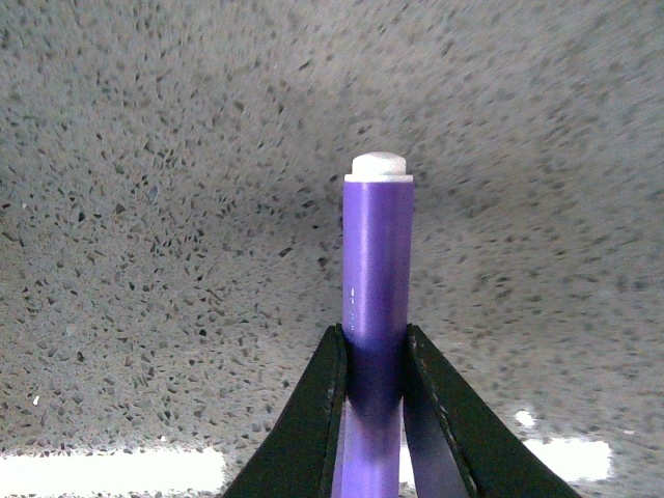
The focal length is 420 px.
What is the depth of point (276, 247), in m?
0.12
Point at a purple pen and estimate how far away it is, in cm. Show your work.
Position in the image: (379, 191)
Endpoints: (342, 325), (405, 325)
Size in pixels = 405 - 342 = 63 px
Physical size ~ 1.4 cm
Depth = focal length * physical size / size in pixels = 420 * 1.4 / 63 = 9.3 cm
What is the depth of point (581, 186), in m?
0.12
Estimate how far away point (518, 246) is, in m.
0.12
